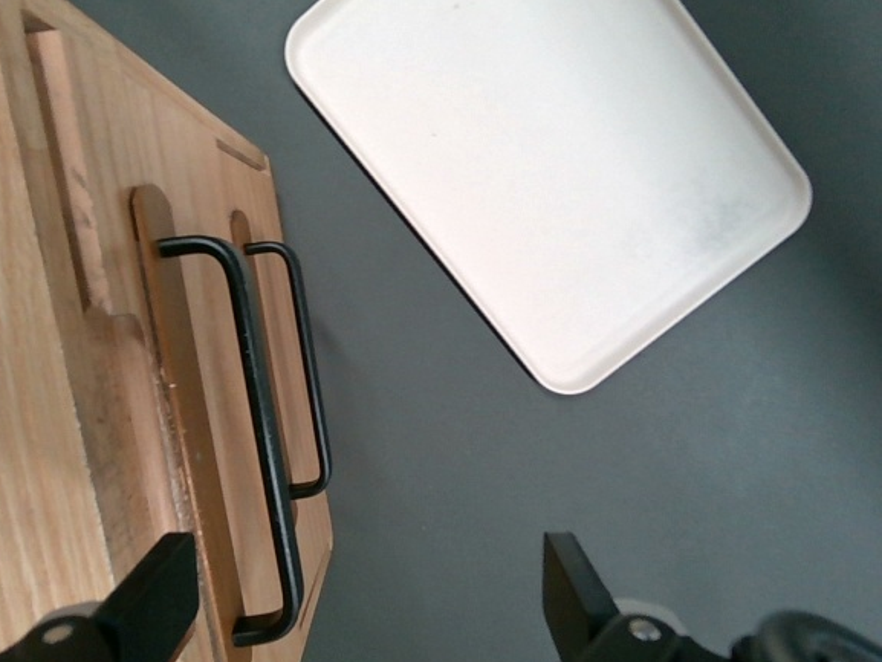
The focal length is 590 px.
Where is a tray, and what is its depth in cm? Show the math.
Position in the image: (551, 123)
Endpoints: (414, 227), (686, 12)
Apparent span = sqrt((686 - 414)^2 + (227 - 12)^2) = 347 px
Physical span: about 26.9 cm
Depth = focal length * physical span / apparent span = 590 * 26.9 / 347 = 45.7 cm
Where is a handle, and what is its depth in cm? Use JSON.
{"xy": [262, 627], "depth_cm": 24.0}
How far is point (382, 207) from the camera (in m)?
0.485
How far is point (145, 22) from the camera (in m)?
0.469
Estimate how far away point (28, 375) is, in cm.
16.9
